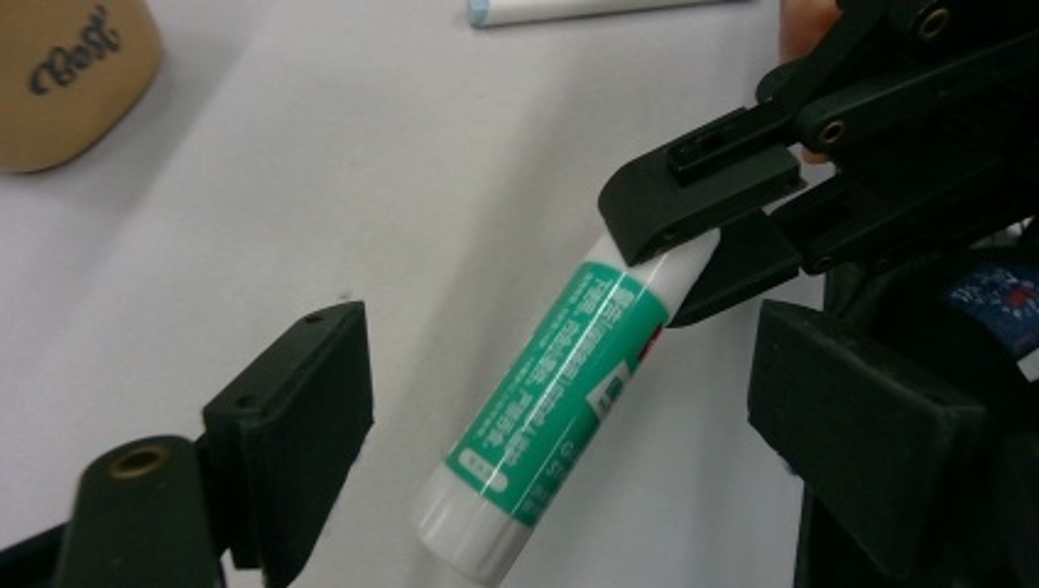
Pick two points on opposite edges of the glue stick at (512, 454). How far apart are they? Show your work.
True size ≈ 7.2 cm
Opposite edges: (445, 559), (635, 268)
Size in the image = √((635 − 445)² + (559 − 268)²) = 348 px
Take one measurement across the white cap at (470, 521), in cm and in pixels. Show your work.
True size ≈ 1.4 cm
Opposite edges: (443, 559), (486, 500)
Size in the image = √((486 − 443)² + (559 − 500)²) = 73 px
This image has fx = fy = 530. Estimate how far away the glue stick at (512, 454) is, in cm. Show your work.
Depth = focal length × true size ÷ size in the image = 530 × 7.2 ÷ 348 = 11.0 cm
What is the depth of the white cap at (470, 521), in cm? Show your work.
Depth = focal length × true size ÷ size in the image = 530 × 1.4 ÷ 73 = 10.2 cm
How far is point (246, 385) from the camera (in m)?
0.060
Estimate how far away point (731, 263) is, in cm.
14.0
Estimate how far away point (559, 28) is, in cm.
23.9
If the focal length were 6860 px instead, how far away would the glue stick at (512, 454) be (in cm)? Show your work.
Depth = focal length × true size ÷ size in the image = 6860 × 7.2 ÷ 348 = 141.9 cm
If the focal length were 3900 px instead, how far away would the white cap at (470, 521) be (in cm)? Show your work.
Depth = focal length × true size ÷ size in the image = 3900 × 1.4 ÷ 73 = 74.8 cm
